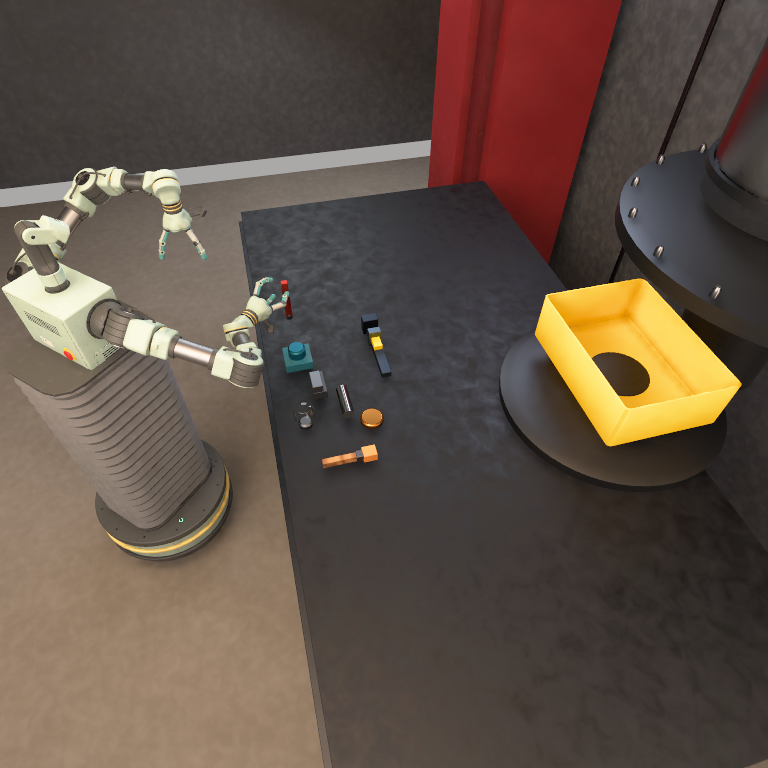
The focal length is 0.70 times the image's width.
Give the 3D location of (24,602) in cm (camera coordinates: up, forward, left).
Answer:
(-91.5, 229.0, 150.5)

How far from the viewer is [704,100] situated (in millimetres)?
2296

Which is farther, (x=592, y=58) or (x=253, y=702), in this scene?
(x=592, y=58)

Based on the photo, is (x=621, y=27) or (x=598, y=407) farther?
(x=621, y=27)

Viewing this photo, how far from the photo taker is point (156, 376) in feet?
6.187

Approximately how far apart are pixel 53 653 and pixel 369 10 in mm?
4641

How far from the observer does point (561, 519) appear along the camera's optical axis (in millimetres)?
1625

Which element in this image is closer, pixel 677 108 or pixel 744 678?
pixel 744 678

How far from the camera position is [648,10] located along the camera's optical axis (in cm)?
250.1

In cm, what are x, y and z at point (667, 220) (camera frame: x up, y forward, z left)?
(50.2, 168.1, -87.1)

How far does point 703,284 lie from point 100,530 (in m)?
2.573

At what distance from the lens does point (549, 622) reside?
1429 millimetres

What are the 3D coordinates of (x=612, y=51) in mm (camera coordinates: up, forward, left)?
(1691, 2782, -1162)

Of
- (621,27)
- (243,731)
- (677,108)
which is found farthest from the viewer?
(621,27)

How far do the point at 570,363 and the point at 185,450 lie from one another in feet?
4.904

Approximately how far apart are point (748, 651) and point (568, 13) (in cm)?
264.2

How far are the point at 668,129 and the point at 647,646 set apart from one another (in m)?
2.229

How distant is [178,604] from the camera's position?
2.289 m

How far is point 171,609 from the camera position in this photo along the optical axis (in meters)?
2.275

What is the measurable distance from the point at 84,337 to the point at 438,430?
1.119 metres

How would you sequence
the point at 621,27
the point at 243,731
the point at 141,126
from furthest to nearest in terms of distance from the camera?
the point at 141,126, the point at 621,27, the point at 243,731

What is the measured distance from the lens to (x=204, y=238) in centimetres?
406.0

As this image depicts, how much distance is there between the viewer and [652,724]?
1.277 meters
